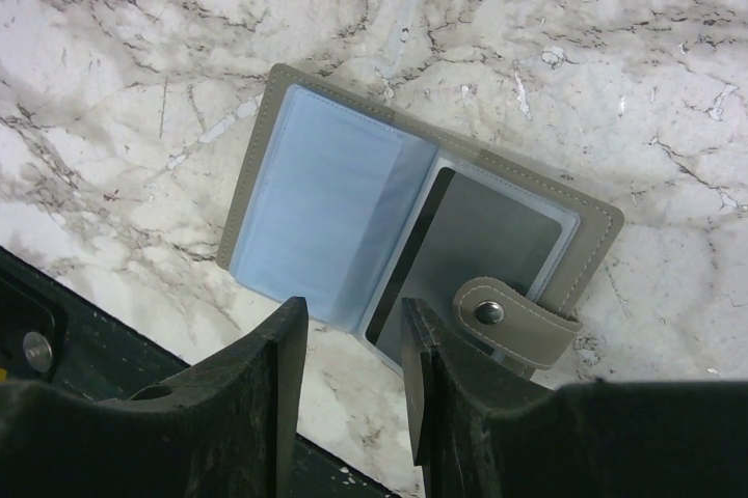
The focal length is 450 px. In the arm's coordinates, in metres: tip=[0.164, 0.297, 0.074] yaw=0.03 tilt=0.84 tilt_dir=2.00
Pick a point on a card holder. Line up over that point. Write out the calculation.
Card holder: at (351, 233)
Spot straight below the gripper: (403, 281)
Error right in the picture: about -0.022 m
Error up in the picture: about 0.021 m
Picture right, in the arm's axes = (cos(yaw), sin(yaw)) = (cos(0.03), sin(0.03)) = (1.000, 0.030)
Picture up, in the arm's axes = (-sin(yaw), cos(yaw)) = (-0.030, 1.000)
Move = error right * picture right + error up * picture up = -0.022 * (1.000, 0.030) + 0.021 * (-0.030, 1.000) = (-0.023, 0.020) m
Goal = tip + move = (0.164, 0.297) + (-0.023, 0.020) = (0.141, 0.317) m
Distance to move = sqrt((-0.023)^2 + 0.020^2) = 0.030 m
Lined up to begin with (within 0.02 m)? 0.030 >= 0.02, so no
